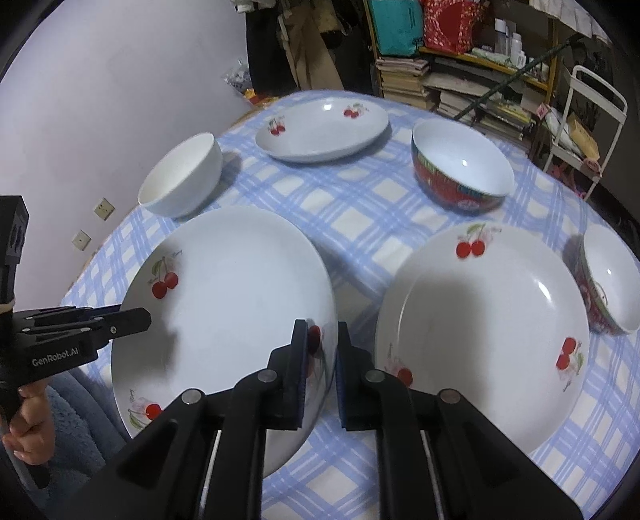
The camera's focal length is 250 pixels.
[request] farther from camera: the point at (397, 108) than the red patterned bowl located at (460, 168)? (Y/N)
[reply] Y
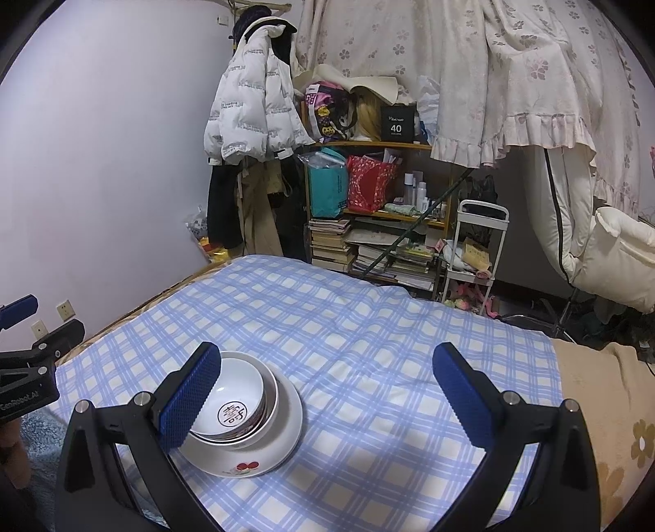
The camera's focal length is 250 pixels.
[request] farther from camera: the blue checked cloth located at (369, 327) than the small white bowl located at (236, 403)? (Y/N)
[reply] Y
